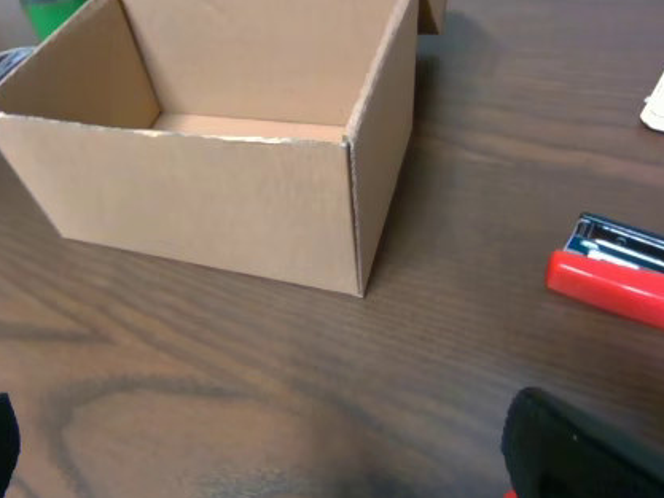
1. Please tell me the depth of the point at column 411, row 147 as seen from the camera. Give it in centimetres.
32.9 cm
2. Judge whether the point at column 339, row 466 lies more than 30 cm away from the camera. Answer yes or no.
No
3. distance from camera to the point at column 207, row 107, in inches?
14.2 in
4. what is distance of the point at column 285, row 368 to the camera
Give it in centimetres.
23.9 cm
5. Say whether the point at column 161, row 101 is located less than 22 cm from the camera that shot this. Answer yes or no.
No
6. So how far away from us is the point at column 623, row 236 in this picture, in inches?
10.0 in
